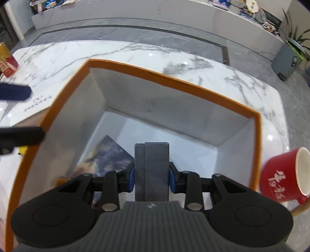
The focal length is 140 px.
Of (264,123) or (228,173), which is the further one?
(264,123)

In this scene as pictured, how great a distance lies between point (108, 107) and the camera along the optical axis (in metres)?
0.25

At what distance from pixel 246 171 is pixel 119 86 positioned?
18.1 cm

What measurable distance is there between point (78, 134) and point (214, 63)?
0.35m

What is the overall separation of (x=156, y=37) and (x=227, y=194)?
1.24 meters

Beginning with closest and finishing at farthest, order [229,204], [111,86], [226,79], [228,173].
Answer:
[229,204] < [228,173] < [111,86] < [226,79]

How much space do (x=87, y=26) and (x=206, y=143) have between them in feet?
5.75

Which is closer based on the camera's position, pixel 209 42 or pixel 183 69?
pixel 183 69

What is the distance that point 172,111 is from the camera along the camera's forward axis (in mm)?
188

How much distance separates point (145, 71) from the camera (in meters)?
0.14

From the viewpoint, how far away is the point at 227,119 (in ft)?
0.51

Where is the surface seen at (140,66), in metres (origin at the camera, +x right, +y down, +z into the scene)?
(-0.032, -0.148, 0.307)

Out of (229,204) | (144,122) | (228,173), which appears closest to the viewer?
(229,204)

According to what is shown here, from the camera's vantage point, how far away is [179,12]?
3.285 ft

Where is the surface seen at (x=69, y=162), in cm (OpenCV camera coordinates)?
(-12.3, 4.5, 18.0)

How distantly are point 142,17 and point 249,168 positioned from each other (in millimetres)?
1602

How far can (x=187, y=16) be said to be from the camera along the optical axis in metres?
1.01

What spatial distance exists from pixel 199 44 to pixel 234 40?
0.45 m

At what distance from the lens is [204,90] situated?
0.446 ft

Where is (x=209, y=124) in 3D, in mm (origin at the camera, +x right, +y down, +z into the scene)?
(73, -8, 180)

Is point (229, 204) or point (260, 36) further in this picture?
point (260, 36)

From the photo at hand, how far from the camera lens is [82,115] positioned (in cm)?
18.5

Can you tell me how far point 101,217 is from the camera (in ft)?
0.16
